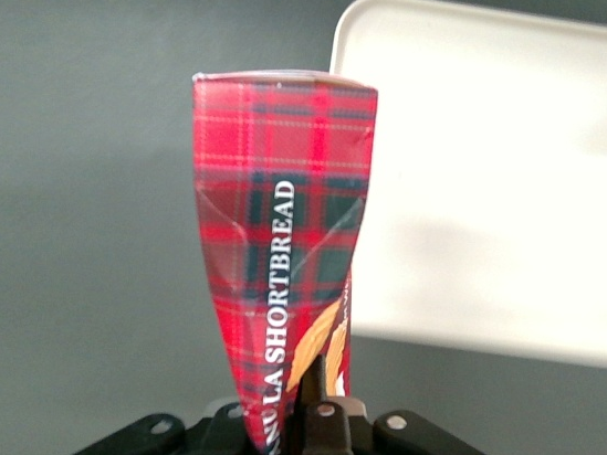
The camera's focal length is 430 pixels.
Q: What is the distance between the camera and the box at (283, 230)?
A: 10.2 cm
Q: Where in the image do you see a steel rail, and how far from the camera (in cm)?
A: I can't see the steel rail here.
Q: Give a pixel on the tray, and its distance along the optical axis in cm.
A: (493, 175), 33.5 cm
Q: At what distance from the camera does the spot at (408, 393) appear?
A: 37.5 cm
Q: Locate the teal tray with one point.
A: I can't spot any teal tray.
